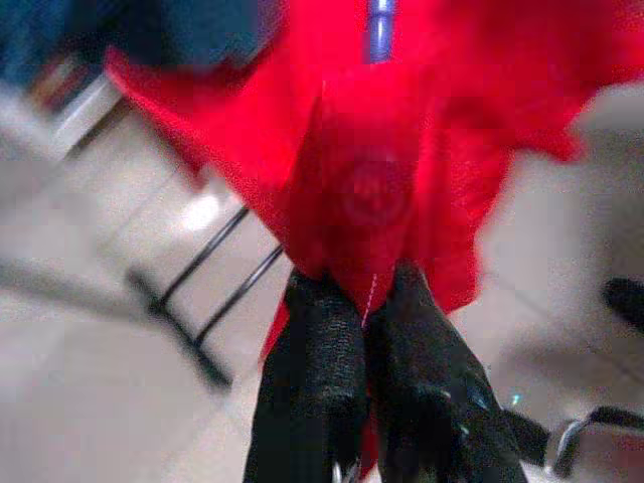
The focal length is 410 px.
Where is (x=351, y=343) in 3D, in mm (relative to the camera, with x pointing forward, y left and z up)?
(62, -4, -16)

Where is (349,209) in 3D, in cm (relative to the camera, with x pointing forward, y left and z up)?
(6.4, -0.4, 0.5)

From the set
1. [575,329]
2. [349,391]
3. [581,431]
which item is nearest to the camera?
[349,391]

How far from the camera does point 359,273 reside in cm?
6.7

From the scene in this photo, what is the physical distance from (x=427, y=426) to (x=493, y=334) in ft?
2.499

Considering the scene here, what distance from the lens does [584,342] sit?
70.9cm

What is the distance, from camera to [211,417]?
81.9 centimetres

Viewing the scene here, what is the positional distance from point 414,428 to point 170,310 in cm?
91.7

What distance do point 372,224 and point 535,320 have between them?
2.578 ft

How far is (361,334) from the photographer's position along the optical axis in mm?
65

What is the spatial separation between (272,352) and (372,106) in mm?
41

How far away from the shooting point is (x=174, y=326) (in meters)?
0.886

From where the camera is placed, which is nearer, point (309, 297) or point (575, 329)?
point (309, 297)

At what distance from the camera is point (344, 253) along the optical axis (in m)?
0.067

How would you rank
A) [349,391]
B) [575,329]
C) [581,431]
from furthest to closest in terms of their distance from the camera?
[575,329] → [581,431] → [349,391]

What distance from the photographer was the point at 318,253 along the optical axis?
69 millimetres

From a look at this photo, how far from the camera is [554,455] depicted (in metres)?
0.467

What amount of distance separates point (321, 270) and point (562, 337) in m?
0.788

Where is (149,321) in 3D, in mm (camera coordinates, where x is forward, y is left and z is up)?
(901, 387, -177)

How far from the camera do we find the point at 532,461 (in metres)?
0.503

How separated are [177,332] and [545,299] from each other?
73.8 centimetres

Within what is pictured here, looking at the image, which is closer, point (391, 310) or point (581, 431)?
point (391, 310)

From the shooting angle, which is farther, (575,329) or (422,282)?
(575,329)
